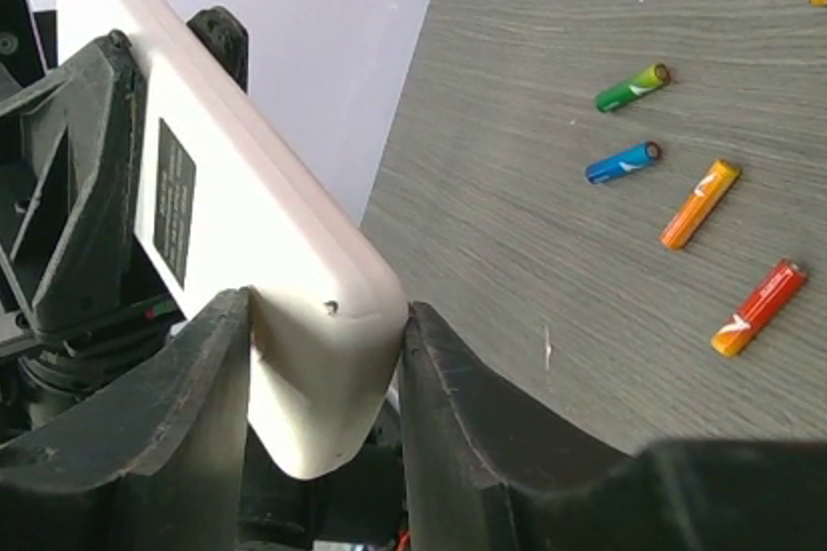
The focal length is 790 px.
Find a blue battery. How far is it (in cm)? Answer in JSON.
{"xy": [641, 155], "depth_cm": 36.0}
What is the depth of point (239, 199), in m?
0.140
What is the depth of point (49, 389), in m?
0.273
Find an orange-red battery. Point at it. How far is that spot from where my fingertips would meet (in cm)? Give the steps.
Where the fingertips would meet: pixel (324, 314), depth ≈ 14.9 cm
Orange-red battery: pixel (787, 275), depth ≈ 27.6 cm
Forward = object depth − fingertip depth = 27.6 − 14.9 = 12.7 cm
Right of the fingertips ≈ 16.2 cm
Down from the fingertips ≈ 0.2 cm
Straight-line distance = √(forward² + right² + down²) = √(12.7² + 16.2² + 0.2²) = 20.6 cm
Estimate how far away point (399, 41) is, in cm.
73.2
